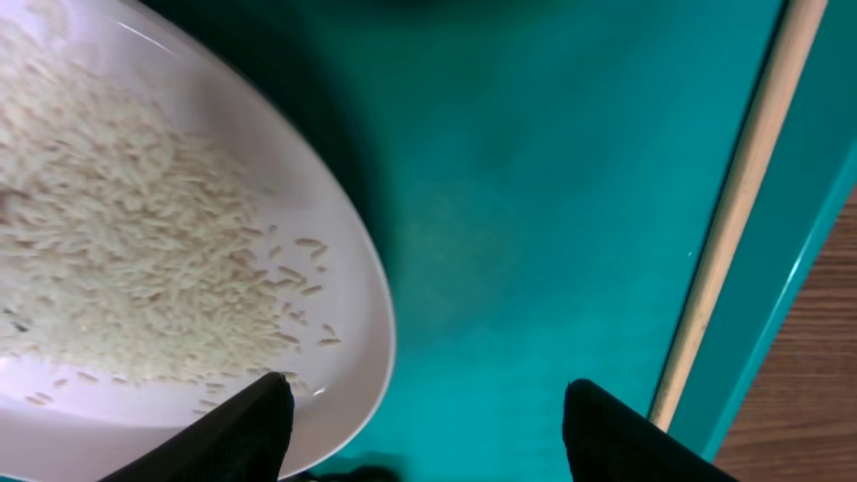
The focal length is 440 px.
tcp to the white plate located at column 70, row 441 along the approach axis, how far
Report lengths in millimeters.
About 44 mm, forward only.
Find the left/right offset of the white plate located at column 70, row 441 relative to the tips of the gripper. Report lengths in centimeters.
About 13.7 cm to the left.
